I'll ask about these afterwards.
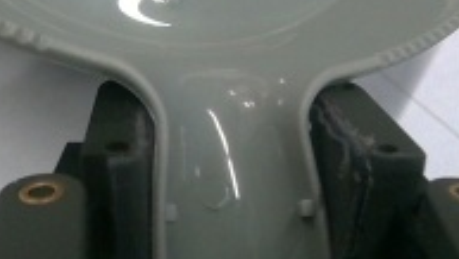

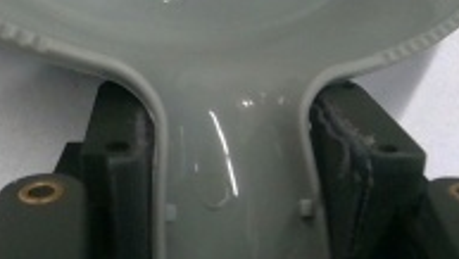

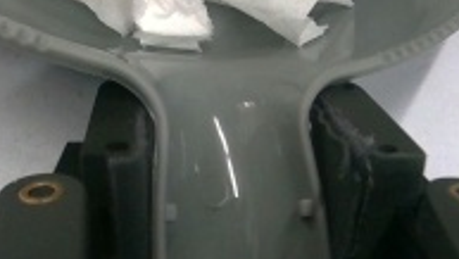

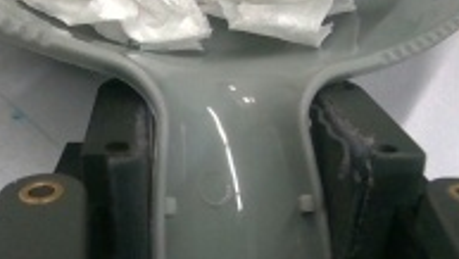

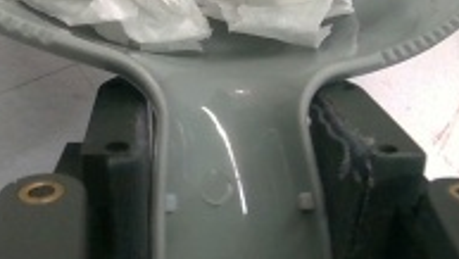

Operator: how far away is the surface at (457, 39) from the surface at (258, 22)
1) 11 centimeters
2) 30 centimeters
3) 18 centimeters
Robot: 3) 18 centimeters
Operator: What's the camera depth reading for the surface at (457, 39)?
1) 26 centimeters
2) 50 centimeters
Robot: 1) 26 centimeters
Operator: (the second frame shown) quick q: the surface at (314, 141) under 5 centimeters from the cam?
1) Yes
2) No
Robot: 2) No
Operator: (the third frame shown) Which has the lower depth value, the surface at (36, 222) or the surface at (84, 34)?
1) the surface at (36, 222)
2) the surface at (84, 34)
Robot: 1) the surface at (36, 222)
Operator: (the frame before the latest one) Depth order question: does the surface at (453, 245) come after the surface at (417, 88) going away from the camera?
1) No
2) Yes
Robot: 1) No
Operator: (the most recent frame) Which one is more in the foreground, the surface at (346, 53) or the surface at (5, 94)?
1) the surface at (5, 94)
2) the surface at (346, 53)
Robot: 2) the surface at (346, 53)
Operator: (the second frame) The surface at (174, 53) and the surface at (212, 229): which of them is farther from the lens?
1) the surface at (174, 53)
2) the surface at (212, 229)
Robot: 1) the surface at (174, 53)
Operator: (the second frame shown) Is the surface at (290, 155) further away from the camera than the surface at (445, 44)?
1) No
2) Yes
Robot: 1) No
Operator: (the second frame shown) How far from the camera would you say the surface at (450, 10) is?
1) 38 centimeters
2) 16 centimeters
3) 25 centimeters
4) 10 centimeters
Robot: 4) 10 centimeters
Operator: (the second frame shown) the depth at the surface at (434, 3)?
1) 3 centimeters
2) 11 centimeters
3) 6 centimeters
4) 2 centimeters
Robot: 2) 11 centimeters
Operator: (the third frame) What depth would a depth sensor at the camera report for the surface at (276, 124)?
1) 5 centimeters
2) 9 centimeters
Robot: 2) 9 centimeters
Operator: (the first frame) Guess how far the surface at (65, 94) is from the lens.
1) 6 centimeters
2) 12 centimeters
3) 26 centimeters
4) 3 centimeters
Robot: 2) 12 centimeters
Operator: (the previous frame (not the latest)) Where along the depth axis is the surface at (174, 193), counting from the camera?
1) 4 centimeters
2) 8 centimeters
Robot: 2) 8 centimeters
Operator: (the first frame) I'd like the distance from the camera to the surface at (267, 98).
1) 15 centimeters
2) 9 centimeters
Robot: 2) 9 centimeters
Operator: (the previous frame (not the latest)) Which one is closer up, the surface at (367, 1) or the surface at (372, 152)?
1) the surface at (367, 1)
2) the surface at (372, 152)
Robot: 2) the surface at (372, 152)
